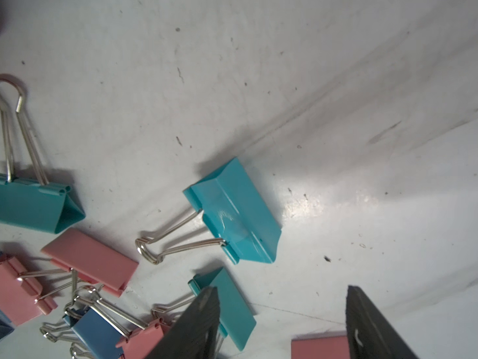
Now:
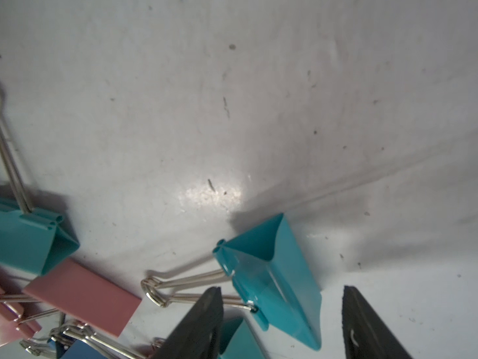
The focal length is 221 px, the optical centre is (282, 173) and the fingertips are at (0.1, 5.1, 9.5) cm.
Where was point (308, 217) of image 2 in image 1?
[256, 157]
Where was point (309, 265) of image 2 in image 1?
[265, 201]
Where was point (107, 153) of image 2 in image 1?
[101, 127]
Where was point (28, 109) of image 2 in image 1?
[44, 100]
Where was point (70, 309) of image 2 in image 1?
[79, 266]
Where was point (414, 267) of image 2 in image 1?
[349, 191]
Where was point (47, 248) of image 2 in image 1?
[59, 211]
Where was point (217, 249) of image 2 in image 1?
[187, 191]
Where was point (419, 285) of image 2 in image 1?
[358, 208]
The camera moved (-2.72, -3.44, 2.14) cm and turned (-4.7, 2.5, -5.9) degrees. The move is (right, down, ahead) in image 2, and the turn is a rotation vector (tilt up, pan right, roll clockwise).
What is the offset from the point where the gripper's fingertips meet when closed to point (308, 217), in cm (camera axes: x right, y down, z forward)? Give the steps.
Match in image 1: (256, 157)
Lens distortion: small
Without the rotation = (256, 157) rotated by (4.7, -2.5, 5.9) degrees = (249, 135)
Shift in y = 135 - 217 = -82 px
Pixels from centre = 135 - 173 = -38 px
Depth = (focal length * move down - pixels from centre * move ahead) / shift = (221 * (-3.44) - (-38) * 2.14) / (-82) = (-760.24 - (-81.32)) / (-82) = -678.92 / (-82) = 8.3 cm
Right of the camera: about 1.0 cm
Down from the camera: about 1.5 cm
Offset = (right, down, depth) - fingertips = (1.0, 1.5, 8.3) - (0.1, 5.1, 9.5) = (0.9, -3.6, -1.2) cm
Between the fingers? no
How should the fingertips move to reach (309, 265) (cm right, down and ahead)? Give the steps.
Match in image 1: (265, 201)
Lens distortion: small
Without the rotation = (265, 201) rotated by (4.7, -2.5, 5.9) degrees = (254, 180)
Shift in y = 180 - 265 = -85 px
Pixels from centre = 180 - 173 = 7 px
Depth = (focal length * move down - pixels from centre * move ahead) / shift = (221 * (-3.44) - 7 * 2.14) / (-85) = (-760.24 - 14.98) / (-85) = -775.22 / (-85) = 9.1 cm
Right of the camera: about 1.1 cm
Down from the camera: about 3.5 cm
Offset = (right, down, depth) - fingertips = (1.1, 3.5, 9.1) - (0.1, 5.1, 9.5) = (1.0, -1.6, -0.4) cm
Between the fingers? maybe
